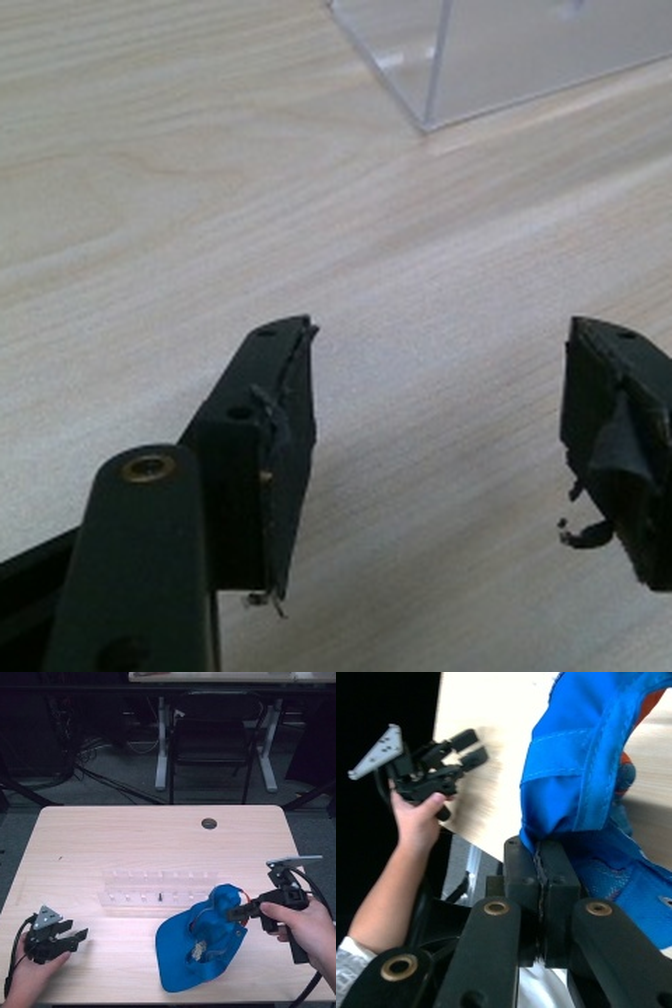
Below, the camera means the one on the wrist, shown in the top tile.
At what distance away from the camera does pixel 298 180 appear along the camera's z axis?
0.160 m

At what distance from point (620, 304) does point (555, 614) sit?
7.4 centimetres

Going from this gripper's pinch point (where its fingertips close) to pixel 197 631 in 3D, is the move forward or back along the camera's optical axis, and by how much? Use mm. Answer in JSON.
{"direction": "back", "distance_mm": 63}

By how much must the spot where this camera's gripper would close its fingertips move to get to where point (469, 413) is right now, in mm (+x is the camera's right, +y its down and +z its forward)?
(9, 9, 17)

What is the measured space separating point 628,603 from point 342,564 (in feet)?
0.180

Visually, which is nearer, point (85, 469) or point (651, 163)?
point (85, 469)

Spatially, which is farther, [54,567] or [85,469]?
[85,469]

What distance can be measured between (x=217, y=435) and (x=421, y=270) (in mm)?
85

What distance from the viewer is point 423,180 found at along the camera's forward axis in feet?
0.526

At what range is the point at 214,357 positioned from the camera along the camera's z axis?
136 millimetres

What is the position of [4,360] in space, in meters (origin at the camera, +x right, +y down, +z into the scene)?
(-0.070, 0.005, 0.136)

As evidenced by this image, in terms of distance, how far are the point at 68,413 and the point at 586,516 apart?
0.108m

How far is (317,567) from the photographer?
0.377ft

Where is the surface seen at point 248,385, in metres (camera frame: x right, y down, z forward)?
(-0.011, 0.006, 0.081)

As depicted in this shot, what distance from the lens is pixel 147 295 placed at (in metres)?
0.143

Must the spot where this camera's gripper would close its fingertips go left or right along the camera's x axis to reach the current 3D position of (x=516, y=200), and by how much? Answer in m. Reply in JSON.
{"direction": "right", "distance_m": 0.028}

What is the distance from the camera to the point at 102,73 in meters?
0.178

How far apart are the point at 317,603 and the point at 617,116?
0.156 m

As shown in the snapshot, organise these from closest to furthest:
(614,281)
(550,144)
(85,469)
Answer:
(85,469)
(614,281)
(550,144)

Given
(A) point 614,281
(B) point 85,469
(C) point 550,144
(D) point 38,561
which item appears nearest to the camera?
(D) point 38,561

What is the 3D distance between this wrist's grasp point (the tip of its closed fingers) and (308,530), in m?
0.039

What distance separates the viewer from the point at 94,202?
0.512 feet

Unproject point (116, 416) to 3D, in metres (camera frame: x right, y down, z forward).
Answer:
(-0.045, 0.016, 0.129)

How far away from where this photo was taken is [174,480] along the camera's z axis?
2.67 inches

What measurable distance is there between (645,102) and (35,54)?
0.180m

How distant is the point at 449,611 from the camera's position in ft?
0.363
